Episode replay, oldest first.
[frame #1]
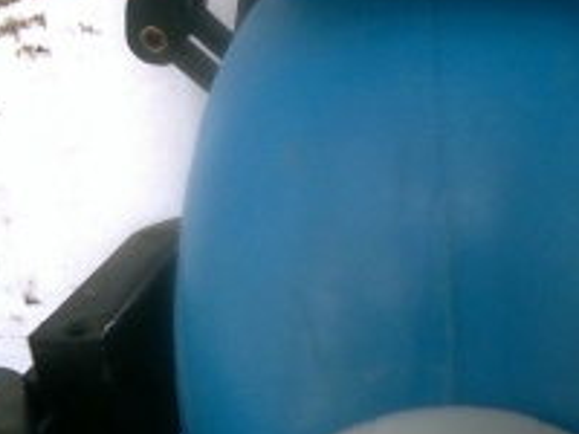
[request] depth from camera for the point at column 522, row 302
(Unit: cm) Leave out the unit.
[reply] 5.9
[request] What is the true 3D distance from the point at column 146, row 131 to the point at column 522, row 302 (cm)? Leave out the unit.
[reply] 24.0
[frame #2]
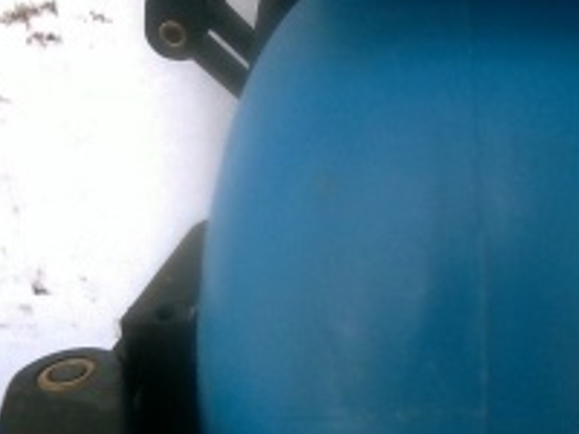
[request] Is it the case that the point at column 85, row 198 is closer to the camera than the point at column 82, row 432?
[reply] no
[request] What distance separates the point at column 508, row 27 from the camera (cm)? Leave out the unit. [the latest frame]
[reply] 6.5
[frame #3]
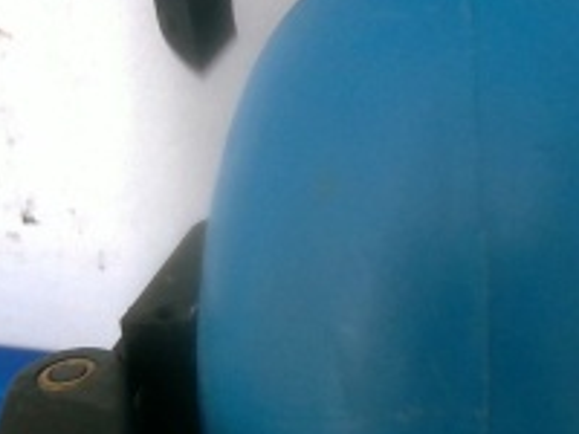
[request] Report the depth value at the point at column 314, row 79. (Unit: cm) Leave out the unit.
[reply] 7.2
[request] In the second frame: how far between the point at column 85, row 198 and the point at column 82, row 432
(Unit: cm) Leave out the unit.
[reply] 23.8
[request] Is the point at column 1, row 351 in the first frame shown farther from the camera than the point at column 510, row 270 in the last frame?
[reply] yes
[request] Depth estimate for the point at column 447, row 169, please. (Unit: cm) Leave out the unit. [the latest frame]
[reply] 6.3
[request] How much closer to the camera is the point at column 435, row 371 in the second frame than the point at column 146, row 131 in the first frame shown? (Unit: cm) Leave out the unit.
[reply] 21.9
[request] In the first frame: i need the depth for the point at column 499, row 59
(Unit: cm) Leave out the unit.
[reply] 6.3
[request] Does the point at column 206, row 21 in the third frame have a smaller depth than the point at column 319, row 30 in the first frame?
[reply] no
